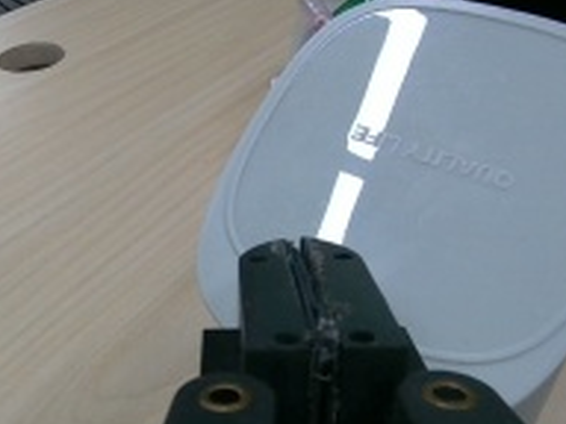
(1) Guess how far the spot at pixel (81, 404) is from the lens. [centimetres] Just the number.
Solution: 22.8
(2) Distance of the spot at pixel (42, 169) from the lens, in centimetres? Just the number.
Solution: 34.4
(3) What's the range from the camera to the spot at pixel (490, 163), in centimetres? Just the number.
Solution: 12.4
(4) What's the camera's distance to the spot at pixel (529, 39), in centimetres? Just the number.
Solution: 14.9
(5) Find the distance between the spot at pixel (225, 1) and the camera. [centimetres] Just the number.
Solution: 54.8
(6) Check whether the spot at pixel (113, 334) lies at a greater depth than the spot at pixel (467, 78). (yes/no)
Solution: Yes.
